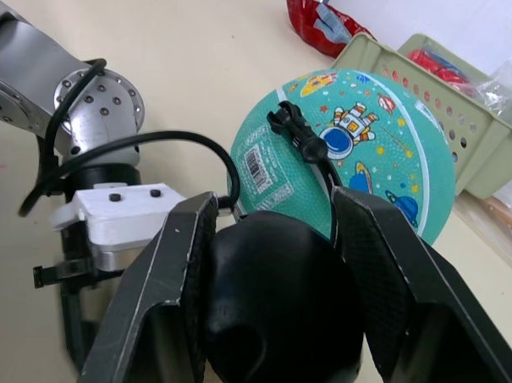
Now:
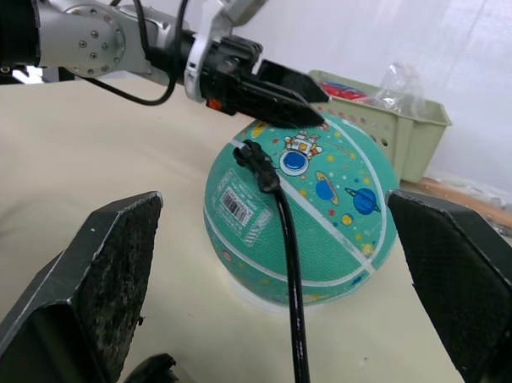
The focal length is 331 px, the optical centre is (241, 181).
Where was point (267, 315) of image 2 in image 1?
hidden
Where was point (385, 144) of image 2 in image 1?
[463, 145]
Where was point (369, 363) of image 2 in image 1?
hidden
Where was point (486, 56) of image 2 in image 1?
out of view
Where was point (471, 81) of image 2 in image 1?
out of view
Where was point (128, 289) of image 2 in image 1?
on the gripper
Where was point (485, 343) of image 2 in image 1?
on the gripper
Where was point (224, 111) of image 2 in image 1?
moved
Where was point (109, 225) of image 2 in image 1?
on the gripper
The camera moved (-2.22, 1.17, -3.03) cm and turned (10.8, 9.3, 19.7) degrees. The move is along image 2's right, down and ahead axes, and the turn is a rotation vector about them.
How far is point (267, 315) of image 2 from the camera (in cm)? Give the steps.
Match in image 1: hidden, so can't triangulate
Estimated depth ~ 29.3 cm
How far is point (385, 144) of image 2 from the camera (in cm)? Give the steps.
Match in image 1: (463, 145)
Lens distortion: small
With the camera's turn undone = (463, 145) rotated by (-10.8, -9.3, -19.7) degrees = (378, 150)
Parallax in x = 378 - 385 = -7 px, too small to triangulate
Estimated depth ~ 53.9 cm
